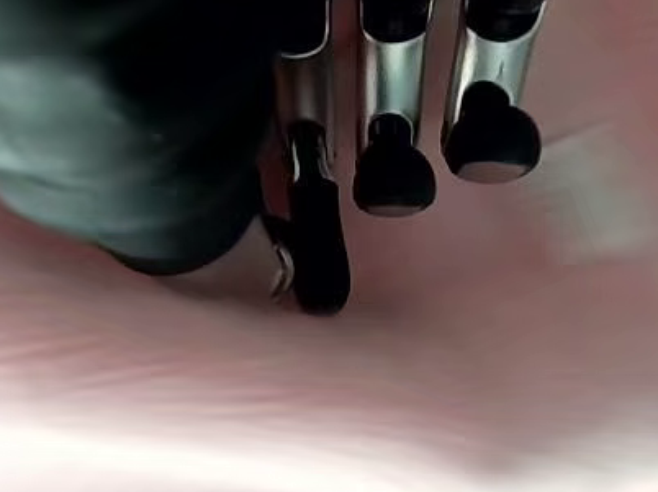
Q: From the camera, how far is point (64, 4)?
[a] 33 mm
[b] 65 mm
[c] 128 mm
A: b
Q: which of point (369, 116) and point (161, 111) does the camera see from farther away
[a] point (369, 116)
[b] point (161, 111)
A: a
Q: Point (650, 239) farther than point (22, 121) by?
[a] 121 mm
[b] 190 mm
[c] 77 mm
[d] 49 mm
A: a
